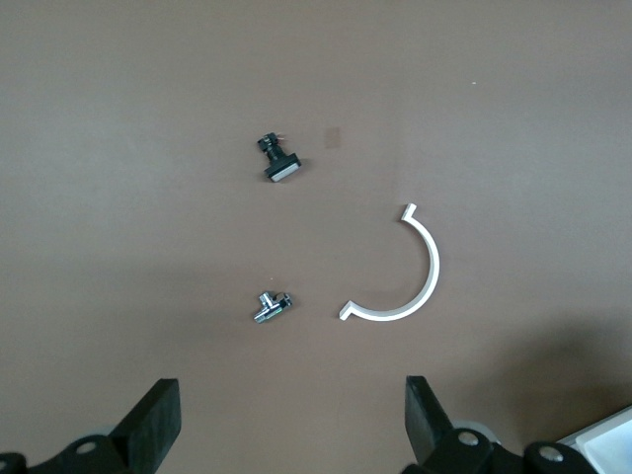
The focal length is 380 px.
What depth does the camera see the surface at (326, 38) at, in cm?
Approximately 54.3 cm.

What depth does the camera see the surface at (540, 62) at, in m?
Approximately 0.536 m.

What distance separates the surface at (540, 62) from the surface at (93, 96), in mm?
Approximately 649 mm.

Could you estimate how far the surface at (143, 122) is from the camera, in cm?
Approximately 56.2 cm.

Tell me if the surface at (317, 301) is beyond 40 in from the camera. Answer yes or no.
No.

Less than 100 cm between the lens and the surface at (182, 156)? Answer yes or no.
Yes.

